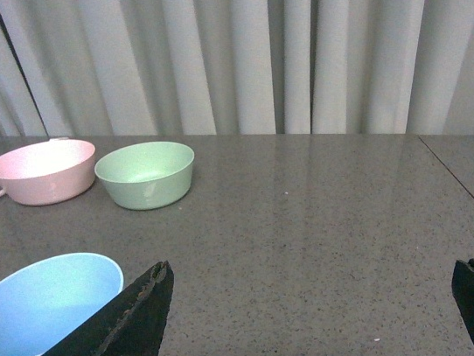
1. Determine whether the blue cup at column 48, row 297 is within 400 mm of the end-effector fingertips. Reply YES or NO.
YES
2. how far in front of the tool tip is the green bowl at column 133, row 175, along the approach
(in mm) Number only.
346
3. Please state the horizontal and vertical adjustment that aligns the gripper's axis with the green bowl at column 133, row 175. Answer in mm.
left by 204 and down by 151
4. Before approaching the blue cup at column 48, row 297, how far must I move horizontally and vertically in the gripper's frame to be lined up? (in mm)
left by 154 and down by 102
